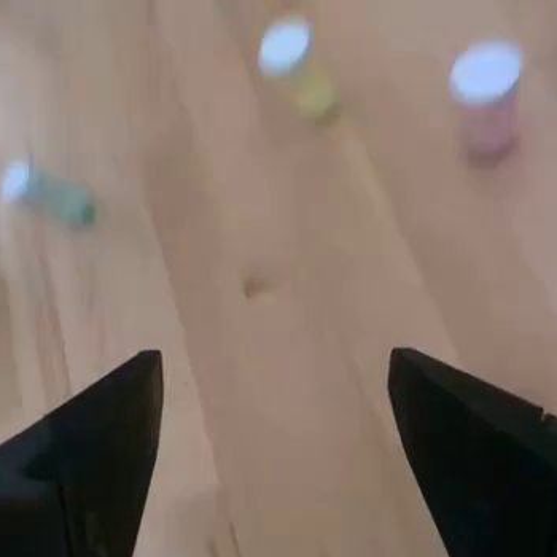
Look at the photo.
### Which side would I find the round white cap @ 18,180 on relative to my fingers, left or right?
left

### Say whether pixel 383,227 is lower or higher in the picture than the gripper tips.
higher

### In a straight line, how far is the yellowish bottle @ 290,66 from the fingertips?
0.190 meters

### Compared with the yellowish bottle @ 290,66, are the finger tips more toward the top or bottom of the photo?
bottom

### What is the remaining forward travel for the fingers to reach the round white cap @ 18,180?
0.229 meters

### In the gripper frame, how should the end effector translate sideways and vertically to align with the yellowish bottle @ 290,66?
0.017 meters to the right and 0.068 meters up

